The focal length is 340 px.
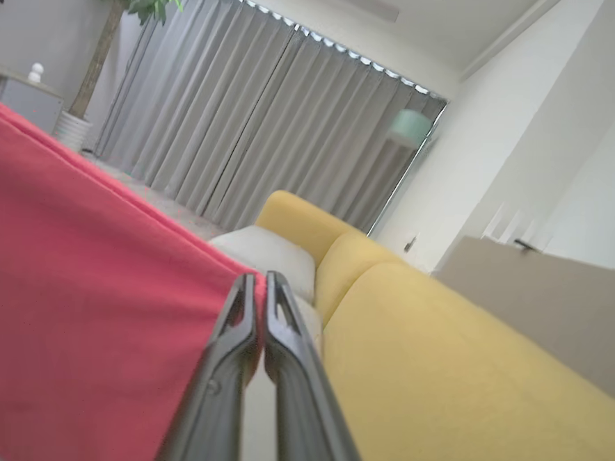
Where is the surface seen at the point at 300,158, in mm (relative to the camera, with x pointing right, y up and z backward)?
(-72, 683, -3369)

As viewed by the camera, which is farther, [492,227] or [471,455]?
[492,227]

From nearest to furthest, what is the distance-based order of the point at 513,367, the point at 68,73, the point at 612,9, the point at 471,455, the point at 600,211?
the point at 471,455, the point at 513,367, the point at 600,211, the point at 612,9, the point at 68,73

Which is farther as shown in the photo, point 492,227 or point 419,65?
point 419,65

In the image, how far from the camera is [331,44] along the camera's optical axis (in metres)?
3.285

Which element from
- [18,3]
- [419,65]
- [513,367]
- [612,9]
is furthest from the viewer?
[419,65]

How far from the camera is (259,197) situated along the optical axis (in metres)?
3.405

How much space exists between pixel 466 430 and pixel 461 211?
137.0 cm

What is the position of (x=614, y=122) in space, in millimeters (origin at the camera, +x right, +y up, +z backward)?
(1171, 413, -1470)

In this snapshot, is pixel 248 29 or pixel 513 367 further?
pixel 248 29

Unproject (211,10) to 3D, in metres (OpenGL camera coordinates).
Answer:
(-0.917, 2.094, -3.284)

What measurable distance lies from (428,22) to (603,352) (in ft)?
9.400

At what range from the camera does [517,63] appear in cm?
205.0

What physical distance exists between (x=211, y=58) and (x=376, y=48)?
1.527m

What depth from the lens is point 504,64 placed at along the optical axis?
7.520 ft

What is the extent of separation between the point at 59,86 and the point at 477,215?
3162mm

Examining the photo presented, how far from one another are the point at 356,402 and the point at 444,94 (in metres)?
3.182

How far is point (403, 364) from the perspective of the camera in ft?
1.956

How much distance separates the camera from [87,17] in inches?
102.32

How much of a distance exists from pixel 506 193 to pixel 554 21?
102.3 cm

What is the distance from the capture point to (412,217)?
7.584ft

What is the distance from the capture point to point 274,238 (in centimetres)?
225.7

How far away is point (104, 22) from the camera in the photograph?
2796 millimetres
